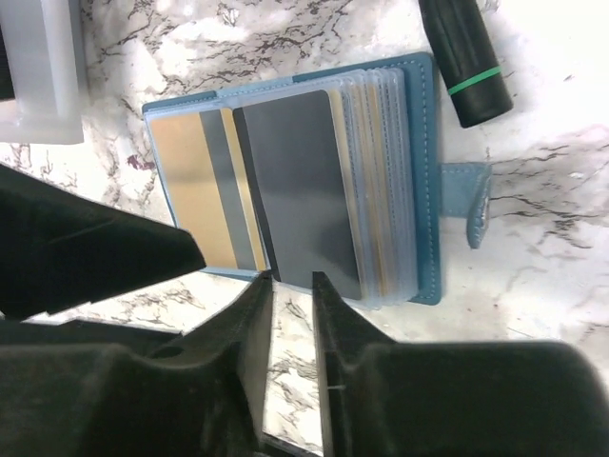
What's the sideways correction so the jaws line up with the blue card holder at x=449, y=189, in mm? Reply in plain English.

The left/right gap between the gripper fingers and the blue card holder at x=449, y=189 measures 61 mm right.

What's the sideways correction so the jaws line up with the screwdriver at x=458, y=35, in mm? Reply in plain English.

The left/right gap between the gripper fingers and the screwdriver at x=458, y=35 measures 52 mm right.

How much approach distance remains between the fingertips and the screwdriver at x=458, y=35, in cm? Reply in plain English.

The fingertips would draw level with the screwdriver at x=458, y=35 after a forward move of 3.6 cm.

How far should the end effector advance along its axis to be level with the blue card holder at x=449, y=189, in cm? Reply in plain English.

Looking down the gripper's axis, the fingertips are behind the blue card holder at x=449, y=189 by 2.3 cm.

